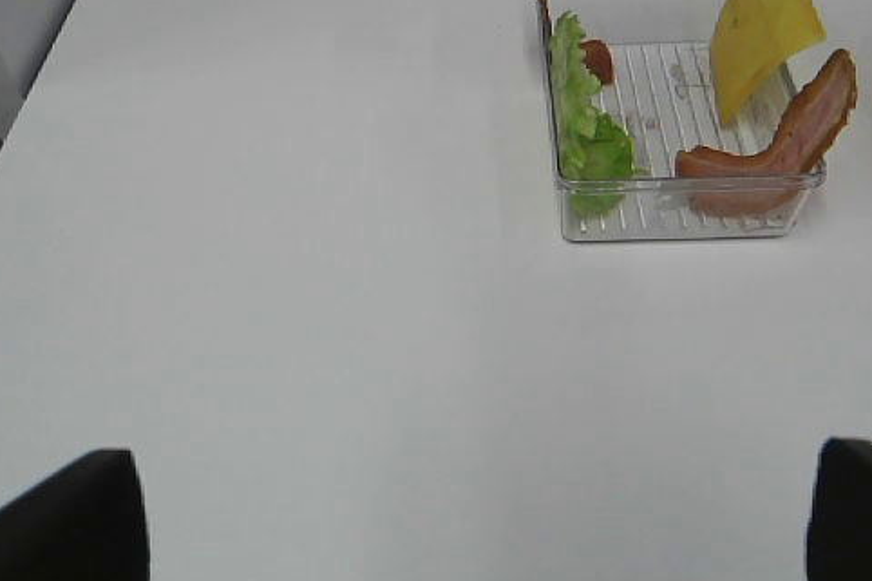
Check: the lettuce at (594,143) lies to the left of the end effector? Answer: no
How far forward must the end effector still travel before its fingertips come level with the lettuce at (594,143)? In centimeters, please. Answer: 36.8 cm
